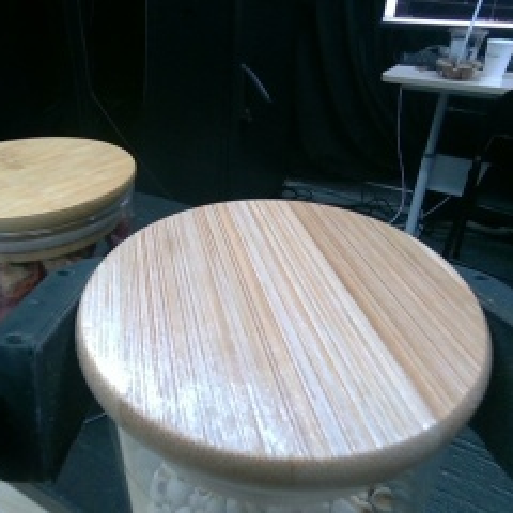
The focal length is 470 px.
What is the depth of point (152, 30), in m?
1.575
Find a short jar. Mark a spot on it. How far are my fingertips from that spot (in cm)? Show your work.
Where the fingertips would meet: pixel (258, 283), depth ~ 11.2 cm
Short jar: pixel (283, 340), depth ~ 6.0 cm
Ahead = object depth - fingertip depth = 6.0 - 11.2 = -5.2 cm
Right of the fingertips ~ -0.1 cm
Down from the fingertips ~ 0.4 cm
Total distance = sqrt(ahead**2 + right**2 + down**2) = sqrt((-5.2)**2 + (-0.1)**2 + 0.4**2) = 5.2 cm
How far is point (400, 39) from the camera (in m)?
1.818
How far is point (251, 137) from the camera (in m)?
1.792
